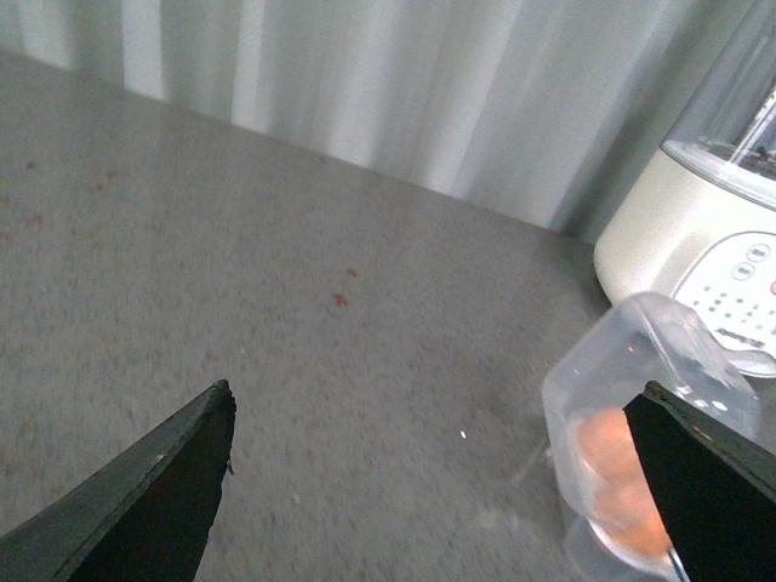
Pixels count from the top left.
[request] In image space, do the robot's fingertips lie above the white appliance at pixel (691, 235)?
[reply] No.
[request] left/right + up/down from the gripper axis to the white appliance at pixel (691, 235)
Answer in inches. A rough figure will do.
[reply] It's 10 inches to the right and 4 inches down.
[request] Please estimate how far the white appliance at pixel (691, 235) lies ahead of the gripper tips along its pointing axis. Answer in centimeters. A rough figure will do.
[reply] The white appliance at pixel (691, 235): 31 centimeters.
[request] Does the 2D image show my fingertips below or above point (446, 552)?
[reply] In the 2D image, the fingertips are above point (446, 552).
